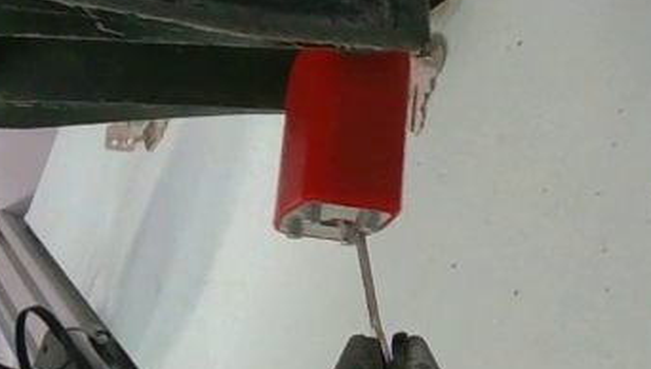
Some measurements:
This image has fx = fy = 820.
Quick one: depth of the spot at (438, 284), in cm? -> approximately 30.6 centimeters
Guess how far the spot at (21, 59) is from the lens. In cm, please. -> approximately 16.2 centimeters
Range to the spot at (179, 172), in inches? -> approximately 19.3 inches
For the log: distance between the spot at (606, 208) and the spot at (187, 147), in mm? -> approximately 291 millimeters
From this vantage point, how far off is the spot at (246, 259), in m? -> approximately 0.411 meters
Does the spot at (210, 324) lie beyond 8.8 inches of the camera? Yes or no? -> yes
